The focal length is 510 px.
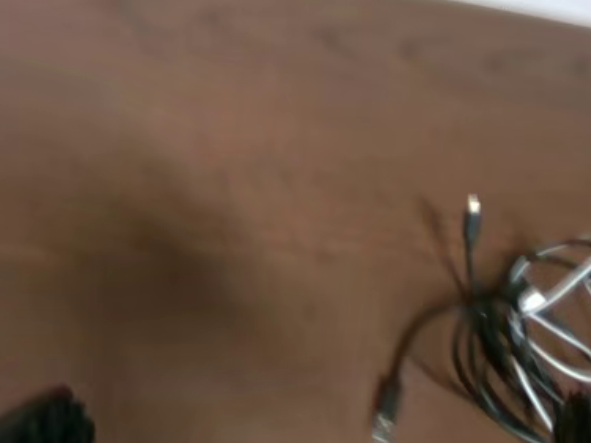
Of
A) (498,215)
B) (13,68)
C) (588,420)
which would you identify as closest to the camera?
(588,420)

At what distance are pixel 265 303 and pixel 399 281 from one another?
0.350 feet

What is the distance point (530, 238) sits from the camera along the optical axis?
1.463 ft

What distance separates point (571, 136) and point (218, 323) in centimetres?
43.3

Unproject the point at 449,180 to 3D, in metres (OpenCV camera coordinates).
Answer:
(0.140, -0.037, 0.456)

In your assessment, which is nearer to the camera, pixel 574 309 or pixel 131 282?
pixel 131 282

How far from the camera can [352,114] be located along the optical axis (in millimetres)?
465

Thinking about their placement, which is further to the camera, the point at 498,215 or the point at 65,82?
the point at 498,215

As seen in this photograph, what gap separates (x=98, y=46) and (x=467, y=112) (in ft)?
1.129

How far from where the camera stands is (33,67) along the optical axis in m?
0.400

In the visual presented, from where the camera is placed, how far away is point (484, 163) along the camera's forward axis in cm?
47.9

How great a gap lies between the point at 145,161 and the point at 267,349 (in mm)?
164

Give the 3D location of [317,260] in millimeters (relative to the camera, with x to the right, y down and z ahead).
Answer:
(17, 29, 378)

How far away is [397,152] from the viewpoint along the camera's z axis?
0.456 meters

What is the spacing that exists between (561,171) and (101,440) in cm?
47.0

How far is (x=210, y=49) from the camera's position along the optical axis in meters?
0.458

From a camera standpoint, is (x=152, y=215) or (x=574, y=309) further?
(x=574, y=309)

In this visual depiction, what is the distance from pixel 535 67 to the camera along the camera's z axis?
0.585 meters

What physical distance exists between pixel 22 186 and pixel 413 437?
30.7 cm

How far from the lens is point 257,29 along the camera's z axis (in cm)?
48.8

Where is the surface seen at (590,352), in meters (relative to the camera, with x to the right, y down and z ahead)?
(0.240, 0.106, 0.397)

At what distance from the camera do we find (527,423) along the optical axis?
1.159 feet

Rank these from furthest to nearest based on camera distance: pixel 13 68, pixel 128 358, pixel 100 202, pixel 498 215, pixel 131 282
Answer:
1. pixel 498 215
2. pixel 13 68
3. pixel 100 202
4. pixel 131 282
5. pixel 128 358
